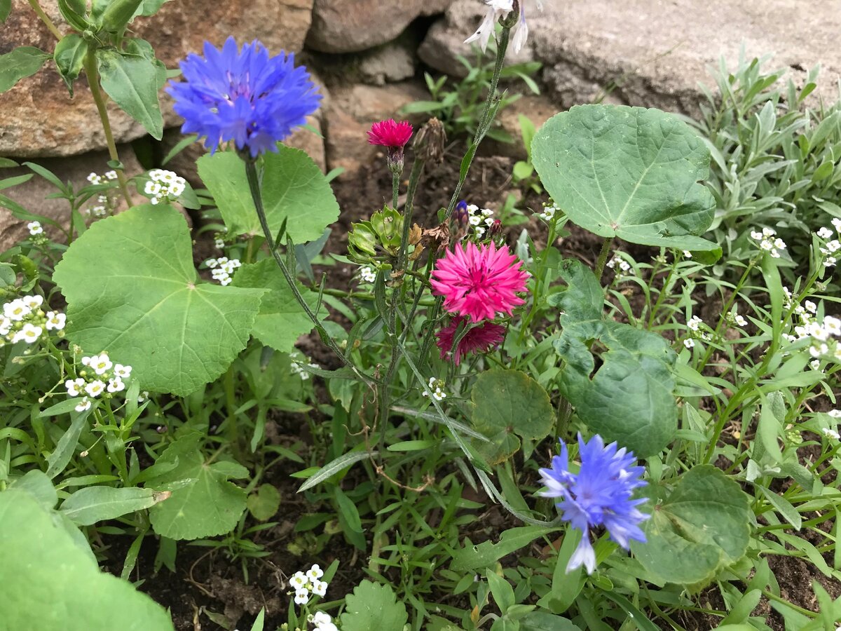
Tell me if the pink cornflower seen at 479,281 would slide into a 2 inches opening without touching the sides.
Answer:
Yep
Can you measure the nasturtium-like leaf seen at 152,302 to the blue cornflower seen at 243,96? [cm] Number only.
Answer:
14.3
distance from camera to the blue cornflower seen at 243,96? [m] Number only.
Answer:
0.308
